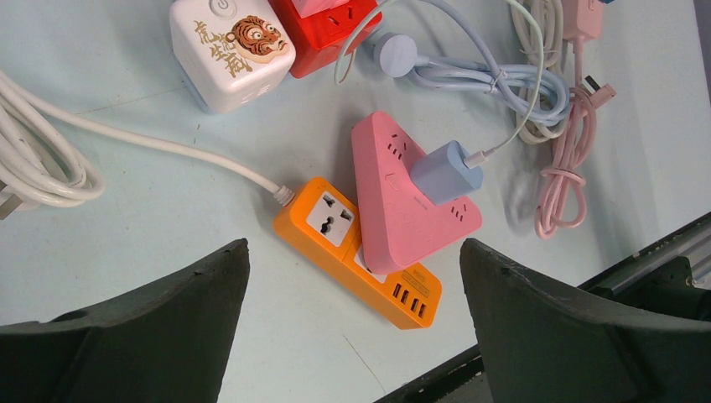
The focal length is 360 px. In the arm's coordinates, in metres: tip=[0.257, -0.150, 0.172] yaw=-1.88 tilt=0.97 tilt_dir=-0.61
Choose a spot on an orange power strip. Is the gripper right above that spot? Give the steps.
Orange power strip: at (317, 224)
Going straight down, the gripper lands at: (286, 234)
Offset right in the picture ≈ 0.021 m
Offset up in the picture ≈ 0.008 m
Picture right, in the arm's axes = (cos(yaw), sin(yaw)) = (cos(-1.88), sin(-1.88)) = (-0.304, -0.953)
Picture up, in the arm's axes = (-sin(yaw), cos(yaw)) = (0.953, -0.304)
Move = offset right × picture right + offset up × picture up = 0.021 × (-0.304, -0.953) + 0.008 × (0.953, -0.304) = (0.001, -0.022) m
Goal = tip + move = (0.257, -0.150) + (0.001, -0.022) = (0.258, -0.172) m
Distance to move = √(0.001² + (-0.022)²) = 0.022 m
Lined up (within 0.02 m)? 0.022 ≥ 0.02, so no
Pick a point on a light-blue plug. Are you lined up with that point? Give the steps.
Light-blue plug: at (445, 180)
Going straight down, the gripper lands at: (286, 234)
Offset right in the picture ≈ 0.119 m
Offset up in the picture ≈ 0.042 m
Picture right, in the arm's axes = (cos(yaw), sin(yaw)) = (cos(-1.88), sin(-1.88)) = (-0.304, -0.953)
Picture up, in the arm's axes = (-sin(yaw), cos(yaw)) = (0.953, -0.304)
Move = offset right × picture right + offset up × picture up = 0.119 × (-0.304, -0.953) + 0.042 × (0.953, -0.304) = (0.004, -0.126) m
Goal = tip + move = (0.257, -0.150) + (0.004, -0.126) = (0.261, -0.276) m
Distance to move = √(0.004² + (-0.126)²) = 0.126 m
Lined up (within 0.02 m)? 0.126 ≥ 0.02, so no
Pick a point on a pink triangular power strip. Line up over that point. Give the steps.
Pink triangular power strip: at (411, 227)
Going straight down, the gripper lands at: (286, 234)
Offset right in the picture ≈ 0.094 m
Offset up in the picture ≈ 0.005 m
Picture right, in the arm's axes = (cos(yaw), sin(yaw)) = (cos(-1.88), sin(-1.88)) = (-0.304, -0.953)
Picture up, in the arm's axes = (-sin(yaw), cos(yaw)) = (0.953, -0.304)
Move = offset right × picture right + offset up × picture up = 0.094 × (-0.304, -0.953) + 0.005 × (0.953, -0.304) = (-0.024, -0.091) m
Goal = tip + move = (0.257, -0.150) + (-0.024, -0.091) = (0.233, -0.241) m
Distance to move = √((-0.024)² + (-0.091)²) = 0.094 m
Already lined up (within 0.02 m)? 0.094 ≥ 0.02, so no
